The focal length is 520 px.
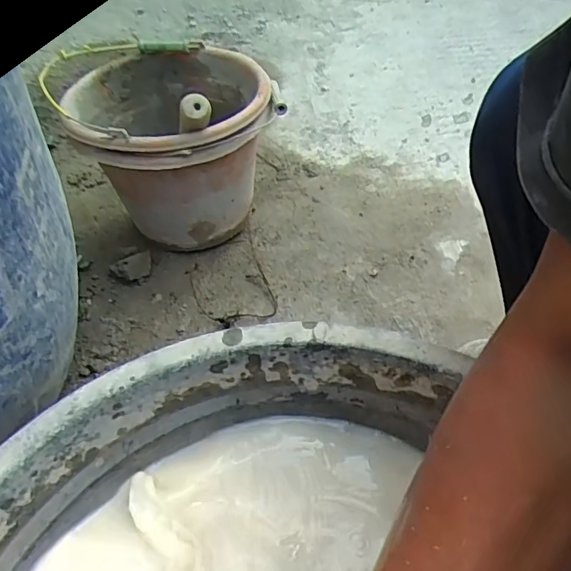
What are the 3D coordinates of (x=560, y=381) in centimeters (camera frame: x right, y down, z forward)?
(13.5, 4.7, 25.3)

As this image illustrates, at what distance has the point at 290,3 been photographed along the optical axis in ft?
5.626

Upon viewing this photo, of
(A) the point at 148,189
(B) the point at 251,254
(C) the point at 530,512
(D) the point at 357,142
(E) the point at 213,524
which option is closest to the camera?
(C) the point at 530,512

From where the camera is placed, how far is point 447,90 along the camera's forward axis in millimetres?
1089

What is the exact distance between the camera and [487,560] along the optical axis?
0.824 ft

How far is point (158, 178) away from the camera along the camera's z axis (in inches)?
27.23

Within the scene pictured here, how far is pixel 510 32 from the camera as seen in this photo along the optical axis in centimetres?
121.2

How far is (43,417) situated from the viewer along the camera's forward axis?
387 mm

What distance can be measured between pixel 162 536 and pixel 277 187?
0.651 meters

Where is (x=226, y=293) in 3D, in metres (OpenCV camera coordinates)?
(-0.089, 0.013, 0.778)

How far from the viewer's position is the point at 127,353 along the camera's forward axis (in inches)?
28.24

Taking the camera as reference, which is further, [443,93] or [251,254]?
[443,93]

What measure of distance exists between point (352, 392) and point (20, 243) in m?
0.306

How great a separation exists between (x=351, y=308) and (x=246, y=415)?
0.313 meters

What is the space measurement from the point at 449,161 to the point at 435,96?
22.9 cm

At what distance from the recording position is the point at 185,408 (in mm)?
446

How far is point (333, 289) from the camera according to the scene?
0.767m

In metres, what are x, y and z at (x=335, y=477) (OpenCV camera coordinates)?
(0.043, 0.168, 0.450)

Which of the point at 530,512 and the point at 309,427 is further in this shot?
the point at 309,427

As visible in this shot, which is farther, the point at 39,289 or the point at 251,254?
the point at 251,254

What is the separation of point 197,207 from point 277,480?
16.98 inches

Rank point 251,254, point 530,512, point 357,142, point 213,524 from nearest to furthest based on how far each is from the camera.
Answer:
point 530,512 → point 213,524 → point 251,254 → point 357,142

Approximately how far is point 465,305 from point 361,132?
464 millimetres
